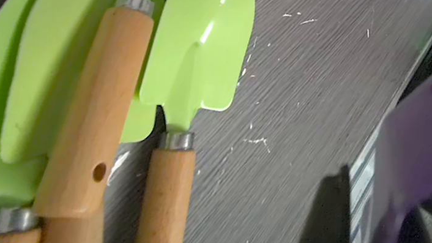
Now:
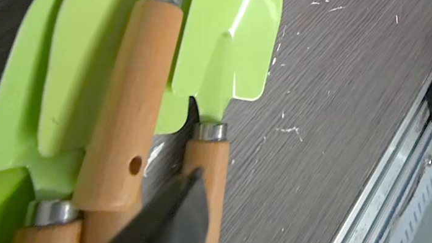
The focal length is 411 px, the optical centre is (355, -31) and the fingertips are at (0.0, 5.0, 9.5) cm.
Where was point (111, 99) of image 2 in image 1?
[77, 106]
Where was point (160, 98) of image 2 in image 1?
[127, 106]
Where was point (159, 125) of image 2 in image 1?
[125, 133]
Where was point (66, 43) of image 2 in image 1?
[33, 49]
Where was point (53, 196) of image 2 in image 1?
[13, 203]
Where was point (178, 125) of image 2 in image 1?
[145, 133]
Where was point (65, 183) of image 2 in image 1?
[26, 190]
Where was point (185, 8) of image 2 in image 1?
[156, 17]
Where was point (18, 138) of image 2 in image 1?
out of view
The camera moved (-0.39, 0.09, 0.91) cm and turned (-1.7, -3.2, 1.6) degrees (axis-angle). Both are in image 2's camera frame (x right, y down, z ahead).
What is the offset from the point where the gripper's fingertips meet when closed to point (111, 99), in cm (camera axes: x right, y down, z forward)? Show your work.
In image 1: (77, 106)
Lens distortion: small
With the camera's turn undone = (77, 106) rotated by (1.7, 3.2, -1.6) degrees = (115, 95)
Disparity in x = 115 - 111 = 4 px, too small to triangulate
Depth by eye ≈ 16.6 cm
Right of the camera ≈ -9.9 cm
Down from the camera ≈ 4.9 cm
Offset = (right, down, depth) - fingertips = (-9.9, 4.9, 16.6) - (0.0, 5.0, 9.5) = (-9.9, -0.1, 7.1) cm
If I closed now, would that point be between the fingertips? no
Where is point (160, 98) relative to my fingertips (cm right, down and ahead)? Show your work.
In image 1: (127, 106)
Lens distortion: small
With the camera's turn undone = (127, 106) rotated by (1.7, 3.2, -1.6) degrees = (162, 95)
Disparity in y = 95 - 98 = -3 px, too small to triangulate
Depth by eye ≈ 17.9 cm
Right of the camera ≈ -8.5 cm
Down from the camera ≈ 5.3 cm
Offset = (right, down, depth) - fingertips = (-8.5, 5.3, 17.9) - (0.0, 5.0, 9.5) = (-8.5, 0.3, 8.4) cm
If I closed now, would that point be between the fingertips? no
